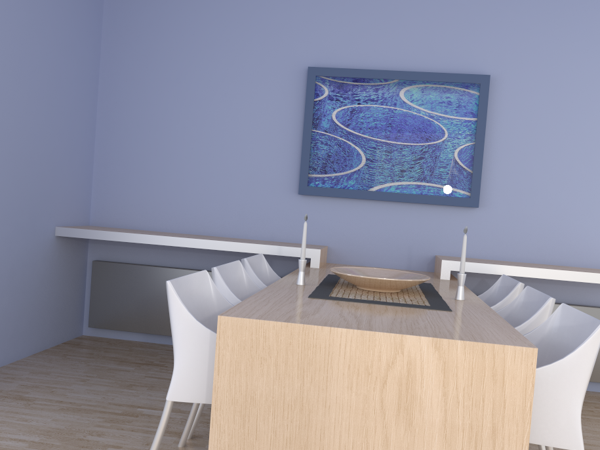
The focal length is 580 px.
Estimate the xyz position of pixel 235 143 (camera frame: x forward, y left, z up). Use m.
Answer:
(4.27, 0.47, 0.59)

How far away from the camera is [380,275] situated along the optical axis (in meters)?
3.05

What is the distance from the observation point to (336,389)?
1838mm

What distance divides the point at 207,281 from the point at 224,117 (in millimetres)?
2058

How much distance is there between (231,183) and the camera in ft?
14.1

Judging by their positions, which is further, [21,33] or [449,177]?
[449,177]

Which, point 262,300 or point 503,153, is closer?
point 262,300

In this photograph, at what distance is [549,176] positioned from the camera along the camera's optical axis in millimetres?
3957

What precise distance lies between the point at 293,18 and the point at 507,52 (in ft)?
4.97

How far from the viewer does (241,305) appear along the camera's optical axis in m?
2.12

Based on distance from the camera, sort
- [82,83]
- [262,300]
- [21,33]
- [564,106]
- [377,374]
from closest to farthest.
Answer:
[377,374]
[262,300]
[21,33]
[564,106]
[82,83]

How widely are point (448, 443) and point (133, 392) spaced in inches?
79.4

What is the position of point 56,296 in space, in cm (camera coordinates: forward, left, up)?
(407, 169, -50)

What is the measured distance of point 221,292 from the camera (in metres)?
2.65

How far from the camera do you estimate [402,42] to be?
4089mm

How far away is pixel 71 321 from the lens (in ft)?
14.1

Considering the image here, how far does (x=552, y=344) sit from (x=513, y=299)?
0.78m

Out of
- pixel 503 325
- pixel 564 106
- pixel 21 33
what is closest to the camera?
pixel 503 325

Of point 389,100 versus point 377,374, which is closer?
point 377,374

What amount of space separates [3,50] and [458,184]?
115 inches

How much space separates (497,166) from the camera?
401 centimetres

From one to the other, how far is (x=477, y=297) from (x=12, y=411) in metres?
2.33

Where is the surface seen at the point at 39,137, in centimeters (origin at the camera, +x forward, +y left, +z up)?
(374, 166, 56)
